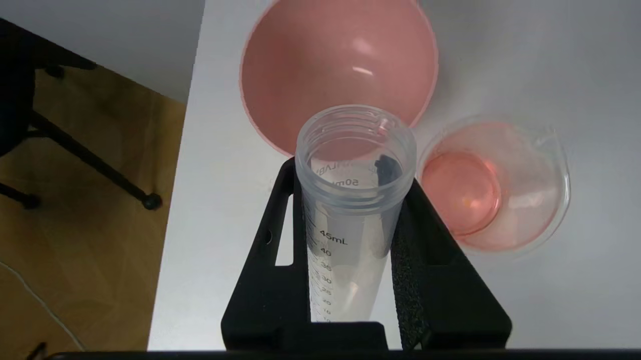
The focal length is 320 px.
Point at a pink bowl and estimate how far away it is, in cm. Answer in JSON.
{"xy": [300, 64], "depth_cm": 30.4}
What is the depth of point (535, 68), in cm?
27.8
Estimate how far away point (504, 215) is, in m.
0.27
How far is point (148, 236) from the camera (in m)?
1.30
